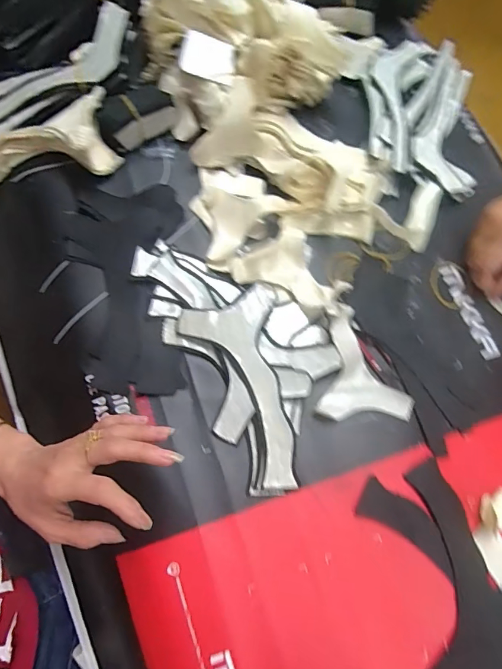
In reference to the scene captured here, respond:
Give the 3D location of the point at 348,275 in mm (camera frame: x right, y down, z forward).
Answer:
(98, -58, 445)

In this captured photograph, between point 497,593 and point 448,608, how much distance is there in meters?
0.04

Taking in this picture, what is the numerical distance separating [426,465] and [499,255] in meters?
0.20

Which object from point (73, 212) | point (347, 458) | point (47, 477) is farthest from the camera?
point (73, 212)

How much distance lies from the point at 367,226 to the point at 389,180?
58 millimetres

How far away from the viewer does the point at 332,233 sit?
1.511 ft

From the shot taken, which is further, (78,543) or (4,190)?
(4,190)

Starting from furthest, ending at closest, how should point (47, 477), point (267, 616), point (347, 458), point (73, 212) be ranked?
point (73, 212) → point (347, 458) → point (267, 616) → point (47, 477)

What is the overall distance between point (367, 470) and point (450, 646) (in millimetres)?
154

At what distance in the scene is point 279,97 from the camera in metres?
0.48

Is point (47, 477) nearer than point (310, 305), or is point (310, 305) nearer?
point (47, 477)

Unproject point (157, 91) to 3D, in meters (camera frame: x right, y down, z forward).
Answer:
(-0.099, -0.253, 0.472)

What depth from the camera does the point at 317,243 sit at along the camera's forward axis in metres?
0.46

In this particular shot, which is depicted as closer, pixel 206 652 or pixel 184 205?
pixel 206 652

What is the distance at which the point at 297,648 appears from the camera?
0.33 m

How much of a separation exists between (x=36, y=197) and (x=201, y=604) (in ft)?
1.40

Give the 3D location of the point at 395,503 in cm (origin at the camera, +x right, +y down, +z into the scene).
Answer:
(12.8, 15.0, 37.1)

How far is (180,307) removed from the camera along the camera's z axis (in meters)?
0.40

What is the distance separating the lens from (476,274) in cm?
43.2

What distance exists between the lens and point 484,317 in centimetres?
44.8

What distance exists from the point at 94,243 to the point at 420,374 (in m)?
0.34

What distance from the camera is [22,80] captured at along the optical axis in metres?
0.46

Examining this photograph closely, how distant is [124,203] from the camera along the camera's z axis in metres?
0.45
